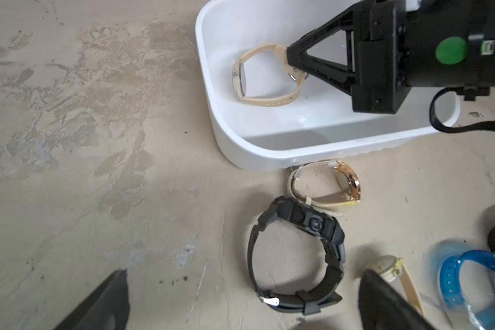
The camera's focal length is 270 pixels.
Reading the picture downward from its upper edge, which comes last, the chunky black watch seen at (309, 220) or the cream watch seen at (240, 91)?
The chunky black watch

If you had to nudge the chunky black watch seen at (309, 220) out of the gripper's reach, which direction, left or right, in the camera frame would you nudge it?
Right

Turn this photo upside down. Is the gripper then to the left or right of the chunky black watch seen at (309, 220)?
Right

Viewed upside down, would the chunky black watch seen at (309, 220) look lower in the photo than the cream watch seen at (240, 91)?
No

